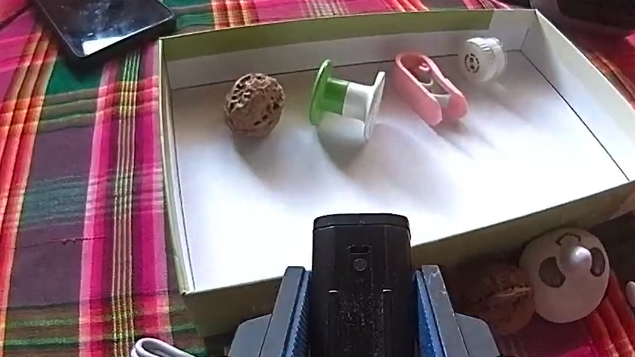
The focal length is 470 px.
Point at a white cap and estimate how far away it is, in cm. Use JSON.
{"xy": [484, 58], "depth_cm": 26.2}
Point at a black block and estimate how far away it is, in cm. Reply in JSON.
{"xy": [359, 321], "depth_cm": 10.1}
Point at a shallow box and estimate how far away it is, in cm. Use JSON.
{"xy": [581, 72], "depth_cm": 26.4}
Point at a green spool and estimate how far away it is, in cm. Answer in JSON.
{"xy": [348, 106], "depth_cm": 22.1}
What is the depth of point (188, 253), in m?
0.17
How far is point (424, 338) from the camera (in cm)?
9.7
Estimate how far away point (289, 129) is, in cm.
23.2
